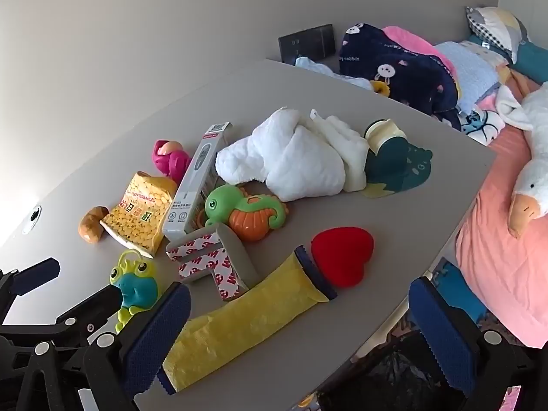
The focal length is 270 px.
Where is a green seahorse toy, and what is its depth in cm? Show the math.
Location: (252, 216)
Endpoints: (205, 204), (283, 224)
Apparent size = √((283 - 205)² + (224 - 204)²) = 81 px
Real size ≈ 7.1 cm
Distance = focal length × real size / apparent size = 270 × 7.1 / 81 = 23.7 cm
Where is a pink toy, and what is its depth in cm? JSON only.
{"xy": [170, 158], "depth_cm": 27.2}
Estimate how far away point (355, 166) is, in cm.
22.3
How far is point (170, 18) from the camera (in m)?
0.341
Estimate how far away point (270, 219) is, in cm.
22.2
